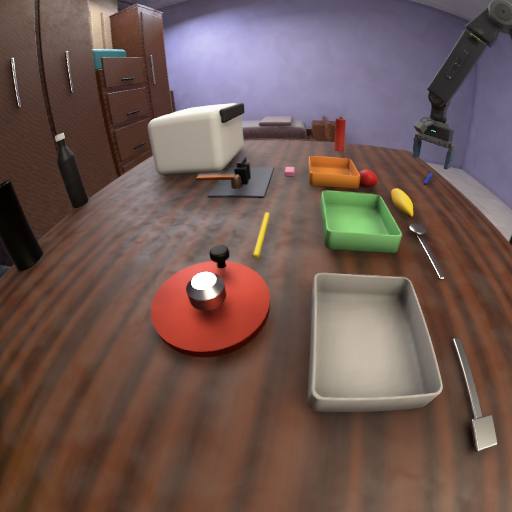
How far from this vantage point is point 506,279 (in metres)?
0.282

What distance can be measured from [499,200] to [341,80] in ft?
9.402

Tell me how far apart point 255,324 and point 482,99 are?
15.669ft

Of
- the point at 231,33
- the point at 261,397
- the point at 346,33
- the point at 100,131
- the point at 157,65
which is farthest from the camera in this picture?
the point at 231,33

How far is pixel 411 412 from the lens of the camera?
173 mm

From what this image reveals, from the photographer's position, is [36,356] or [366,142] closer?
[36,356]

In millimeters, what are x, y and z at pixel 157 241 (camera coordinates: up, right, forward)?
(25, -172, 422)

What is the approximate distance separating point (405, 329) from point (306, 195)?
363mm

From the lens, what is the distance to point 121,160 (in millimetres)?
1971

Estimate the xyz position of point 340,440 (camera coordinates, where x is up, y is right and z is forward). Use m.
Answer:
(-0.155, 0.071, 0.166)

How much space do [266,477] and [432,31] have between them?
4791 mm

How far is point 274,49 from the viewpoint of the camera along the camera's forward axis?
111.41 inches

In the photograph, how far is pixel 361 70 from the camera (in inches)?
109.80

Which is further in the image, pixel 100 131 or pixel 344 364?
pixel 100 131

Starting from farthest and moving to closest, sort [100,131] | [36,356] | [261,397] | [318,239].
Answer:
[100,131]
[318,239]
[36,356]
[261,397]

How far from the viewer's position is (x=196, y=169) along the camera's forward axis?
0.669m

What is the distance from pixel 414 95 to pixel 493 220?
2.262 metres

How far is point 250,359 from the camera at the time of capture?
0.240m

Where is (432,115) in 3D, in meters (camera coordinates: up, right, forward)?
(0.382, 0.480, 0.499)

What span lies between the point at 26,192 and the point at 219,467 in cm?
173.4

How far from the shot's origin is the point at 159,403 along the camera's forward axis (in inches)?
7.90

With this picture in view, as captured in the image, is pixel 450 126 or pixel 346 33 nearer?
pixel 346 33

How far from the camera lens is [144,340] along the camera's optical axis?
26.0 centimetres
